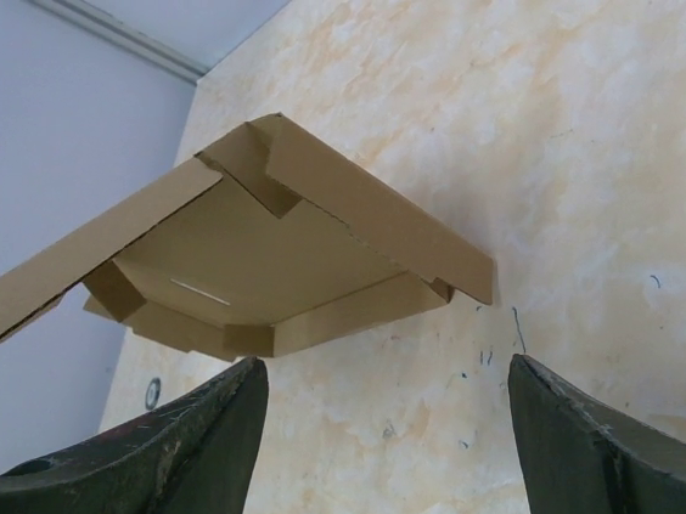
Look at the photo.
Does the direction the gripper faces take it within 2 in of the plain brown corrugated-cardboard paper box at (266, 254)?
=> No.
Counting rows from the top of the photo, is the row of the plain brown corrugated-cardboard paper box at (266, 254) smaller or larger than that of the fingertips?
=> The row number is smaller for the plain brown corrugated-cardboard paper box at (266, 254).
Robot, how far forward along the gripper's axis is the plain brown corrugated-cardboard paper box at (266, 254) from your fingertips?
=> That'd be 13.3 cm.
